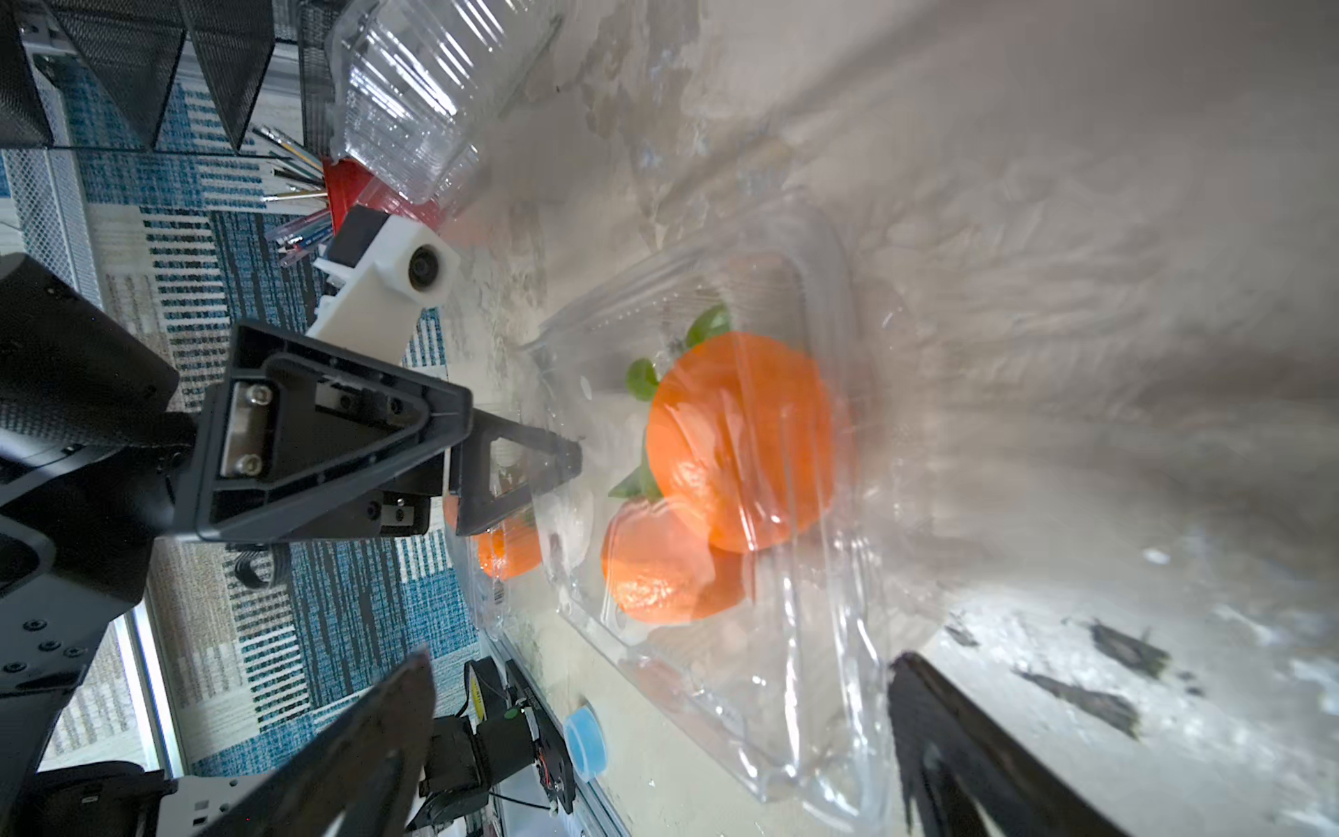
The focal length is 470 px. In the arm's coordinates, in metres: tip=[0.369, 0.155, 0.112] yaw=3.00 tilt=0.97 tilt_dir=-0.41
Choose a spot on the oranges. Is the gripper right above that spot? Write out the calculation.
Oranges: pixel (747, 434)
Spot straight below the gripper: (916, 542)
Gap right in the image: about -0.041 m
Gap up in the image: about 0.030 m
Image right, in the arm's axes = (cos(yaw), sin(yaw)) = (cos(3.00), sin(3.00)) = (-0.990, 0.141)
Image up, in the arm's axes = (-sin(yaw), cos(yaw)) = (-0.141, -0.990)
Move = gap right * image right + gap up * image up = -0.041 * (-0.990, 0.141) + 0.030 * (-0.141, -0.990) = (0.036, -0.035) m
New position = tip + move = (0.369, 0.155) + (0.036, -0.035) = (0.405, 0.120) m
Length of the move = sqrt(0.036^2 + (-0.035)^2) = 0.050 m
Lined up (within 0.02 m)? 0.050 >= 0.02, so no
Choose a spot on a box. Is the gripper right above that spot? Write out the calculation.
Box: pixel (817, 709)
Spot straight below the gripper: (916, 542)
Gap right in the image: about -0.030 m
Gap up in the image: about -0.083 m
Image right, in the arm's axes = (cos(yaw), sin(yaw)) = (cos(3.00), sin(3.00)) = (-0.990, 0.141)
Image up, in the arm's axes = (-sin(yaw), cos(yaw)) = (-0.141, -0.990)
Move = gap right * image right + gap up * image up = -0.030 * (-0.990, 0.141) + (-0.083) * (-0.141, -0.990) = (0.041, 0.078) m
New position = tip + move = (0.369, 0.155) + (0.041, 0.078) = (0.410, 0.233) m
Length of the move = sqrt(0.041^2 + 0.078^2) = 0.088 m
Lined up (within 0.02 m)? 0.088 >= 0.02, so no
